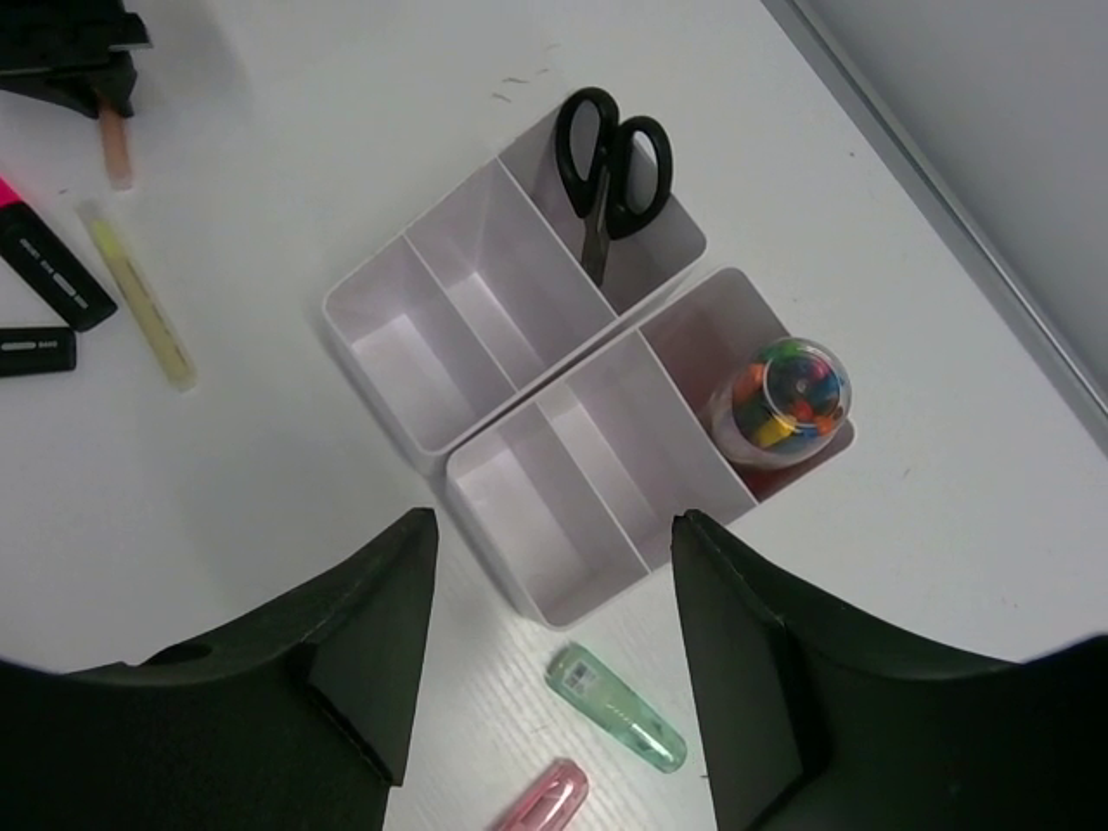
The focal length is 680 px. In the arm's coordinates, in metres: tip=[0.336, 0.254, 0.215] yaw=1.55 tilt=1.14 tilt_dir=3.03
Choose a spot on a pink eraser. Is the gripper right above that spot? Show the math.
Pink eraser: pixel (539, 800)
Where the gripper would land: (474, 577)
Error right in the image ≈ 0.034 m
Error up in the image ≈ -0.111 m
Image right, in the arm's axes = (cos(yaw), sin(yaw)) = (cos(1.55), sin(1.55)) = (0.021, 1.000)
Image up, in the arm's axes = (-sin(yaw), cos(yaw)) = (-1.000, 0.021)
Move = error right × image right + error up × image up = 0.034 × (0.021, 1.000) + (-0.111) × (-1.000, 0.021) = (0.112, 0.032) m
Goal = tip + move = (0.336, 0.254) + (0.112, 0.032) = (0.448, 0.286) m
Distance to move = √(0.112² + 0.032²) = 0.116 m
Lined up (within 0.02 m)? 0.116 ≥ 0.02, so no
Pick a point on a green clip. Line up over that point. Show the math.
Green clip: pixel (617, 708)
Where the gripper would land: (474, 577)
Error right in the image ≈ 0.074 m
Error up in the image ≈ -0.067 m
Image right, in the arm's axes = (cos(yaw), sin(yaw)) = (cos(1.55), sin(1.55)) = (0.021, 1.000)
Image up, in the arm's axes = (-sin(yaw), cos(yaw)) = (-1.000, 0.021)
Move = error right × image right + error up × image up = 0.074 × (0.021, 1.000) + (-0.067) × (-1.000, 0.021) = (0.069, 0.073) m
Goal = tip + move = (0.336, 0.254) + (0.069, 0.073) = (0.405, 0.327) m
Distance to move = √(0.069² + 0.073²) = 0.100 m
Lined up before the move (within 0.02 m)? 0.100 ≥ 0.02, so no
